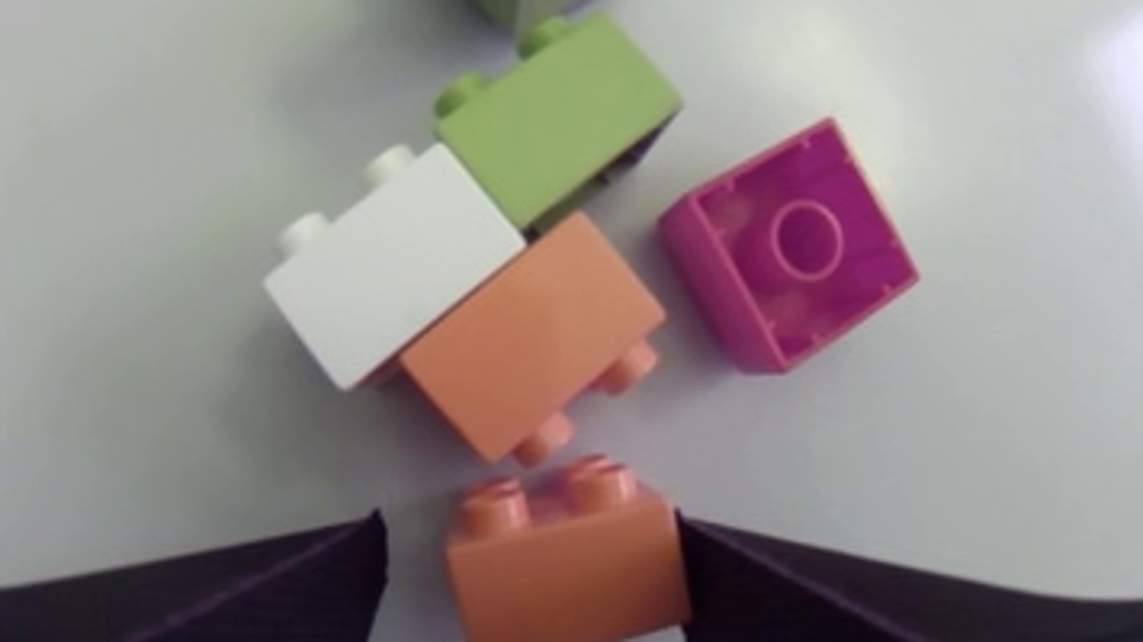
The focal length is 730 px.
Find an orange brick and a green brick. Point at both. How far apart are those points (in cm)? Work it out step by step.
Orange brick: at (566, 556), depth ~ 9.6 cm
Green brick: at (544, 126), depth ~ 9.8 cm
Gap in the image plane ~ 5.9 cm
Depth gap = 9.8 - 9.6 = 0.2 cm
Total distance = sqrt(gap in the image plane**2 + depth gap**2) = sqrt(5.9**2 + 0.2**2) = 5.9 cm
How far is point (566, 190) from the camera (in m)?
0.10
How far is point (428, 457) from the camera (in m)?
0.13
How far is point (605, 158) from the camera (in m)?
0.10
